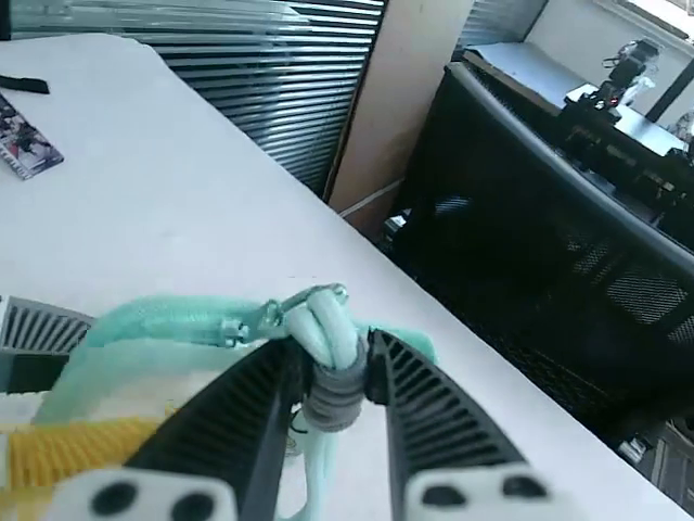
Is the point at (126, 219) in front of the point at (187, 444), as seen from the camera? Reply YES or NO.
NO
What depth does the camera see the point at (467, 242) at?
roughly 27.1 inches
Let me know the depth of the point at (103, 275).
roughly 16.8 inches
i need the depth for the point at (448, 389)
roughly 4.3 inches
How far is the point at (126, 219) away from the point at (23, 117)?
roughly 5.5 inches
How far from the camera would you say the point at (23, 117) is?
roughly 18.8 inches
